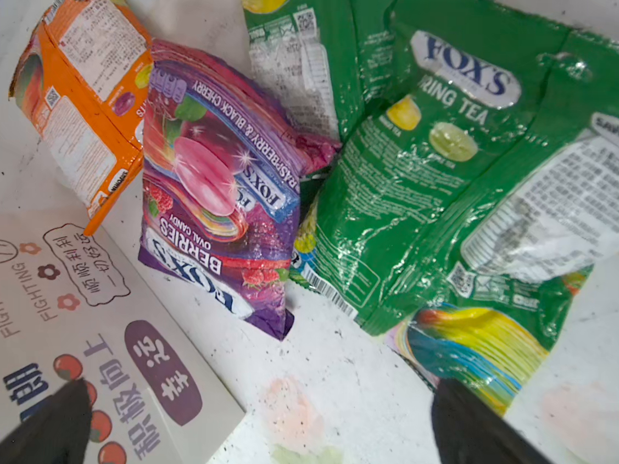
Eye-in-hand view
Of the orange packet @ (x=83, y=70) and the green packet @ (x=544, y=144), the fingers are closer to the green packet.
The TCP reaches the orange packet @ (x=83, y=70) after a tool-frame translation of 0.122 m to the left, 0.041 m up and 0.206 m forward.
